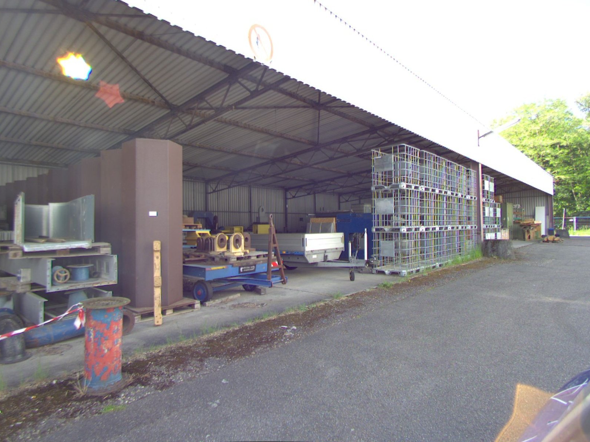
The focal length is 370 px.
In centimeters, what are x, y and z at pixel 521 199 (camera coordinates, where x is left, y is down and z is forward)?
(-2262, -211, 3841)

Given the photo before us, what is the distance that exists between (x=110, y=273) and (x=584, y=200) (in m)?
64.7

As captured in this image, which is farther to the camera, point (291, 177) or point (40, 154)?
point (291, 177)

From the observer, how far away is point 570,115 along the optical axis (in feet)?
146

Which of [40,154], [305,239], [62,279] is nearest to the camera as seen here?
[62,279]

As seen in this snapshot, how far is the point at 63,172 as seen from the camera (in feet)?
26.3

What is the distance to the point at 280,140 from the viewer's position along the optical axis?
16.2m

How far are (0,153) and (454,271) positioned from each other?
17.1 meters

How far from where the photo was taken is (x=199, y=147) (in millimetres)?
15891

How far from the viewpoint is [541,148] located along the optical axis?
46.2 metres

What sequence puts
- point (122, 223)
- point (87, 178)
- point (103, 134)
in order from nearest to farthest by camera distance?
point (122, 223)
point (87, 178)
point (103, 134)

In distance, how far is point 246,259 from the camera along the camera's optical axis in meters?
6.84

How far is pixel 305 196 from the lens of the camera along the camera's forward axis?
30062 millimetres

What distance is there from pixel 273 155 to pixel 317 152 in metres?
2.28

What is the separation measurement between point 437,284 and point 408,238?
2.33 metres

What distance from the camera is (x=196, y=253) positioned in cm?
731

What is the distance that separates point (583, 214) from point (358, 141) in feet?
124

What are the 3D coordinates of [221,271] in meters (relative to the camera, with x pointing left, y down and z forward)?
(1.27, 0.83, 6.25)

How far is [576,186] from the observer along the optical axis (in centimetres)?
5508

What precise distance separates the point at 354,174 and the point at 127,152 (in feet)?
65.5

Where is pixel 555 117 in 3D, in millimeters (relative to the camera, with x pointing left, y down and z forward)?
(-30200, -11617, 44795)

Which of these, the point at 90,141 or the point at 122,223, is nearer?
the point at 122,223

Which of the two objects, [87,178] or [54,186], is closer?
[87,178]
